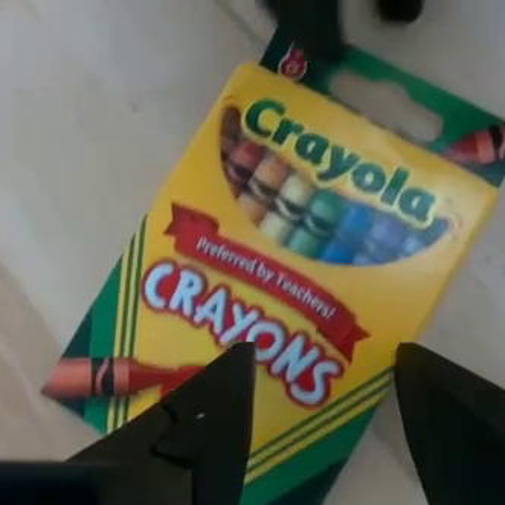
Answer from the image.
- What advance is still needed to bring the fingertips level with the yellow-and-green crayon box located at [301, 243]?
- 15 mm
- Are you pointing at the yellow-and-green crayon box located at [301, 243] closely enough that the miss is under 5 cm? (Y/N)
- Y
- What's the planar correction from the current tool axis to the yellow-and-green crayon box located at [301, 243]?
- 6 mm left, 22 mm up
